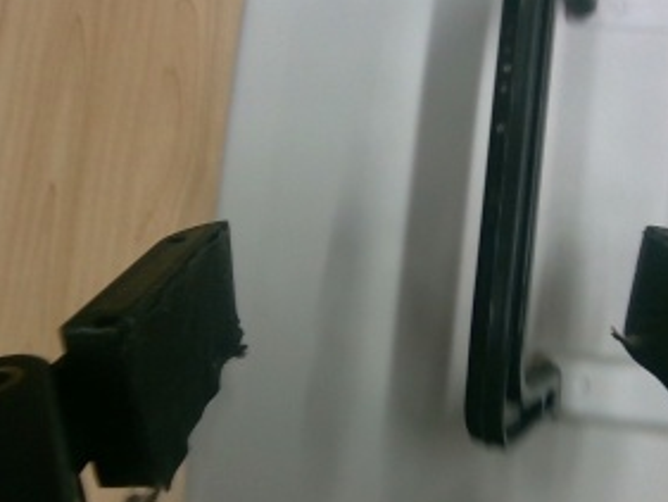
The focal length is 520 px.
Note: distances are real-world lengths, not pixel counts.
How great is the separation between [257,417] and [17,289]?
0.795 ft

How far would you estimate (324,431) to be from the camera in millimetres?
130

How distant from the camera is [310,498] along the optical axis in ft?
0.43

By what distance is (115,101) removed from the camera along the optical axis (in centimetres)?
30.6

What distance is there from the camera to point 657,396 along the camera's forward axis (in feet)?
0.37

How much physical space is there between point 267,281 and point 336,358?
0.085ft

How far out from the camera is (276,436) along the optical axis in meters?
0.13

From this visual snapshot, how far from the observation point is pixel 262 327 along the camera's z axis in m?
0.13

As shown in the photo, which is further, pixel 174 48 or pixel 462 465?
pixel 174 48

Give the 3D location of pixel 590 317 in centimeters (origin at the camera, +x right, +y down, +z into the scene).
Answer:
(6.2, 1.6, 12.0)

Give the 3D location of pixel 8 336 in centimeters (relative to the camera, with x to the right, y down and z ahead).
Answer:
(-18.4, 4.9, 31.4)

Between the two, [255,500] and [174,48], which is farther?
[174,48]

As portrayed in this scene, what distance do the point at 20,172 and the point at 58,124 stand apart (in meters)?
0.04

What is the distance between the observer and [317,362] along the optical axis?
0.13 meters

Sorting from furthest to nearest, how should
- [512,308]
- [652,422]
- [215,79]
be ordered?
[215,79]
[652,422]
[512,308]

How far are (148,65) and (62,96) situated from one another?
0.179ft

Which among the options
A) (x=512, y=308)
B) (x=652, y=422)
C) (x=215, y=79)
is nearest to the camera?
(x=512, y=308)

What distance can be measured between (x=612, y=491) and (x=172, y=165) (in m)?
0.26

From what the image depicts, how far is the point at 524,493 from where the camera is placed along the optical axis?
11.9 cm

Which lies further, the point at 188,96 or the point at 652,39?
the point at 188,96

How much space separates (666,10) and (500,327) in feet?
0.35

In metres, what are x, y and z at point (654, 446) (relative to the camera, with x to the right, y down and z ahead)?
(0.075, 0.046, 0.114)

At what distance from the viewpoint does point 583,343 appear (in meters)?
0.12
